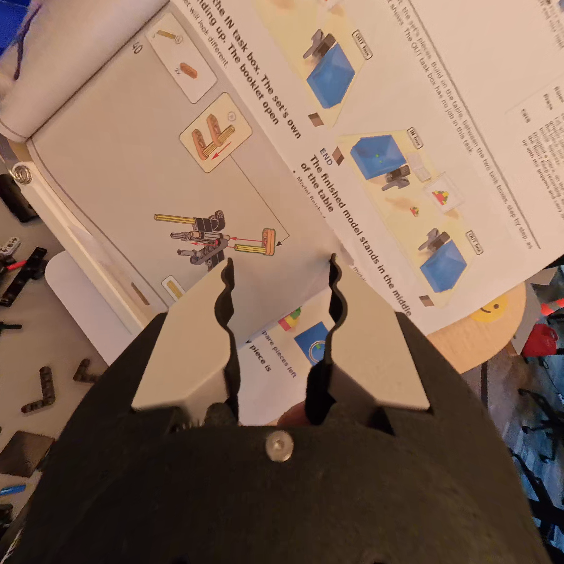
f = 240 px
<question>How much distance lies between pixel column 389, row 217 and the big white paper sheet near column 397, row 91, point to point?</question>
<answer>0.072 meters or so.</answer>
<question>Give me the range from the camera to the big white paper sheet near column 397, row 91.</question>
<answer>Depth: 0.140 meters.</answer>
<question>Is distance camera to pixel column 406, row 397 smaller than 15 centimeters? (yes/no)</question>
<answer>Yes</answer>
